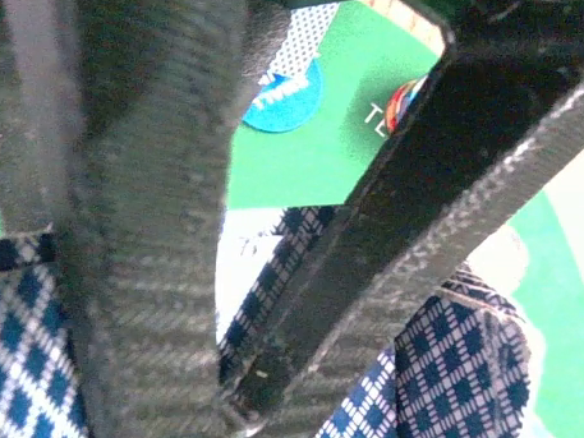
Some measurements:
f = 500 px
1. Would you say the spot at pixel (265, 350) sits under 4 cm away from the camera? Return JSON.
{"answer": false}
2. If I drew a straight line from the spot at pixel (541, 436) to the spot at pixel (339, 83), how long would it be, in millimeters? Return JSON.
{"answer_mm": 189}
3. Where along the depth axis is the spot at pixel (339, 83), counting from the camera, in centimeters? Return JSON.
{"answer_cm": 26.1}
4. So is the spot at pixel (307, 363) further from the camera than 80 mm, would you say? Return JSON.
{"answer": false}
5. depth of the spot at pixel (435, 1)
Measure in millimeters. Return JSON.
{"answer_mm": 51}
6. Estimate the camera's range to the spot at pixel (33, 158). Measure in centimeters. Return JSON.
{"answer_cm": 8.4}
